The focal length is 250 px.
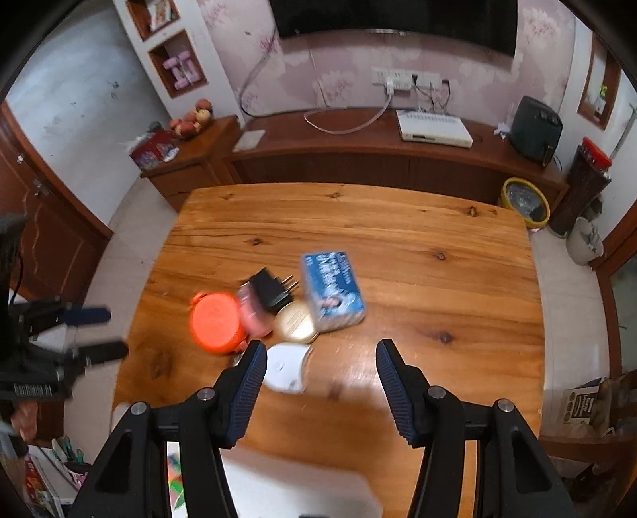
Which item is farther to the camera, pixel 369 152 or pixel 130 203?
pixel 130 203

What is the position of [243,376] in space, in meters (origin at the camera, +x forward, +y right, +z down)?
(0.085, -0.030, 0.036)

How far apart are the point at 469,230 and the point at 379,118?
0.960 metres

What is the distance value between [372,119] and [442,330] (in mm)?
1084

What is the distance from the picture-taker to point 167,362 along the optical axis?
29.8 cm

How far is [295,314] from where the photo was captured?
286mm

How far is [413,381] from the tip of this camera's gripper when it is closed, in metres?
0.057

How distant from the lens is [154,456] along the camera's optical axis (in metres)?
0.047

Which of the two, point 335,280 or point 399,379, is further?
point 335,280

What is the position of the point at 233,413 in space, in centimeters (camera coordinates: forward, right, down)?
(6.9, -2.9, 4.3)

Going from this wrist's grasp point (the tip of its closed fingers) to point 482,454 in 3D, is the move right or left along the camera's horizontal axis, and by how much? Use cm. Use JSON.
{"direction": "right", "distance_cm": 5.2}

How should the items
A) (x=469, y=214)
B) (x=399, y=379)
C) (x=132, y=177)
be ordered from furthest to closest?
(x=132, y=177), (x=469, y=214), (x=399, y=379)

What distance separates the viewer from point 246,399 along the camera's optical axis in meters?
0.081

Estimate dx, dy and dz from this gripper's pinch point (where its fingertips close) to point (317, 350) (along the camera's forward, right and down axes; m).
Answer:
(0.152, -0.007, 0.044)

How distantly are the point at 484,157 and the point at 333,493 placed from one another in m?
1.168

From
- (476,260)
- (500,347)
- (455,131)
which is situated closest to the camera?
(500,347)

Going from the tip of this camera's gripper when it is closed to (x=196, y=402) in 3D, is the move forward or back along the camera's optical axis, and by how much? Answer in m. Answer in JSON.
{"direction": "back", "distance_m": 0.062}

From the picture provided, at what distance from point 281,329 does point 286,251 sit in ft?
0.388

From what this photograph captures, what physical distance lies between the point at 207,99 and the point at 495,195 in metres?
1.555

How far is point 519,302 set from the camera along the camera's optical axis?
261mm

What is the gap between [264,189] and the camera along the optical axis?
1.356 ft

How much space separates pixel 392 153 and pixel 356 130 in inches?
8.20

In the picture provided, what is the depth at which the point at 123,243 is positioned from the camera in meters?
1.457

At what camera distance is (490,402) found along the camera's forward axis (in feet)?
0.714

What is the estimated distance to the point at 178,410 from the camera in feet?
0.209

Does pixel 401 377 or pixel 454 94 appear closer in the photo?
pixel 401 377

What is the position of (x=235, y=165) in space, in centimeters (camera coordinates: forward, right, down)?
(107.3, -43.1, -57.6)
